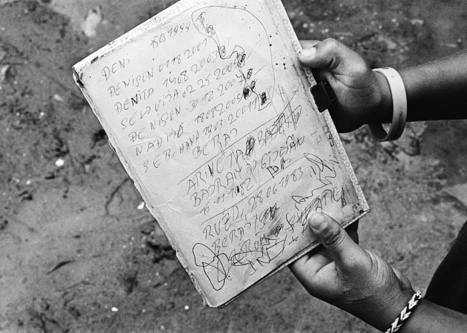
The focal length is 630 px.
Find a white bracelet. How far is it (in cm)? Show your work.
Location: (395, 107)
Opposite edges: (389, 140), (395, 70)
Size in the image = sqrt((395 - 389)^2 + (140 - 70)^2) = 70 px
Real size ≈ 5.5 cm
Distance = focal length * real size / size in the image = 630 * 5.5 / 70 = 49.5 cm
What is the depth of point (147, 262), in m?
0.617
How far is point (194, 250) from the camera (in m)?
0.456
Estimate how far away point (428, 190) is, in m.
0.629
